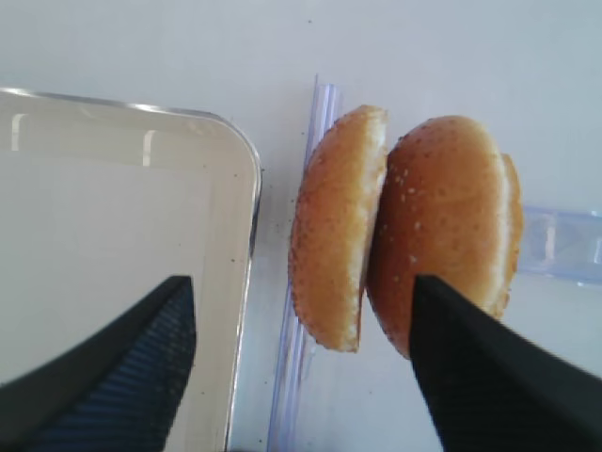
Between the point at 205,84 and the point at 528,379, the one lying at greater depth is the point at 205,84.
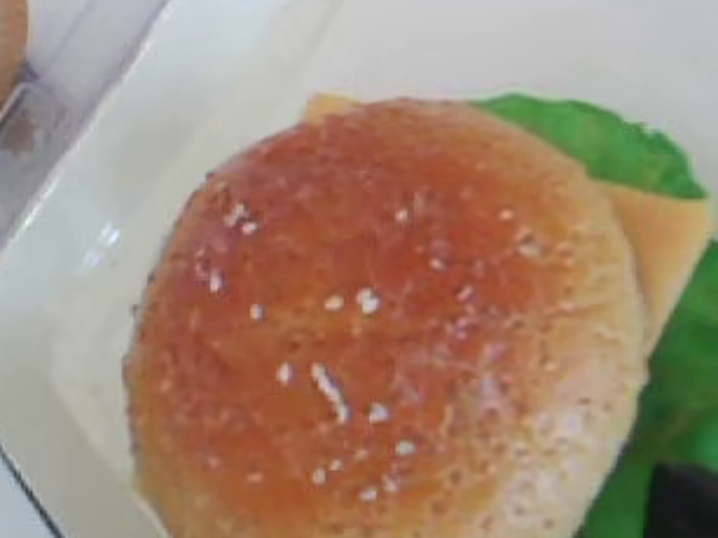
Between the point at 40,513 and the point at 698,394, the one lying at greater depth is the point at 40,513.
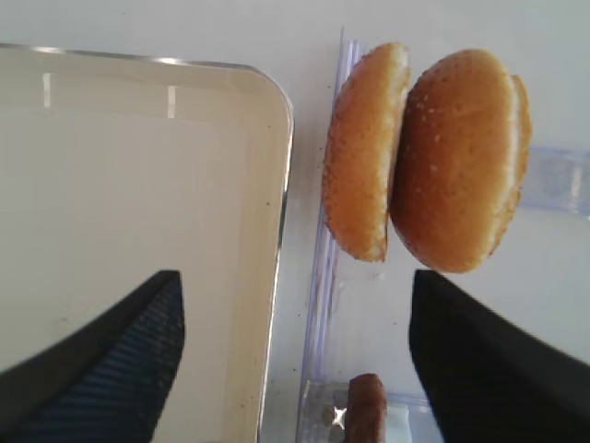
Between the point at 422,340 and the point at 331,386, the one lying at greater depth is the point at 331,386.
